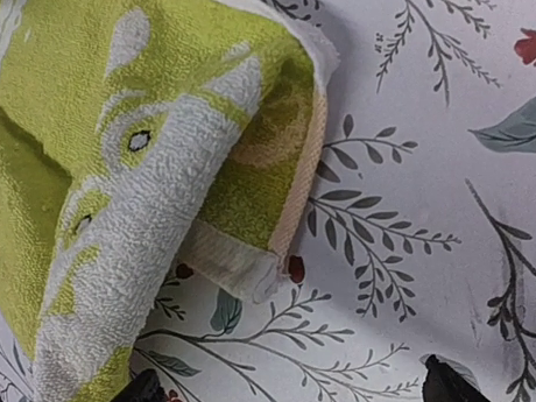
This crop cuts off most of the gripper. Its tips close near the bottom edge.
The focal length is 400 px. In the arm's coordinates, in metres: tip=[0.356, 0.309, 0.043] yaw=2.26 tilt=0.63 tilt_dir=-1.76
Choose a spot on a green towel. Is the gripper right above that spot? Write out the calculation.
Green towel: at (122, 98)
Going straight down, the gripper lands at: (339, 344)
Error right in the picture ≈ -0.073 m
Error up in the picture ≈ 0.087 m
Picture right, in the arm's axes = (cos(yaw), sin(yaw)) = (cos(2.26), sin(2.26)) = (-0.636, 0.772)
Picture up, in the arm's axes = (-sin(yaw), cos(yaw)) = (-0.772, -0.636)
Move = error right × picture right + error up × picture up = -0.073 × (-0.636, 0.772) + 0.087 × (-0.772, -0.636) = (-0.021, -0.112) m
Goal = tip + move = (0.356, 0.309) + (-0.021, -0.112) = (0.335, 0.197) m
Distance to move = √((-0.021)² + (-0.112)²) = 0.114 m
Lined up (within 0.02 m)? 0.114 ≥ 0.02, so no
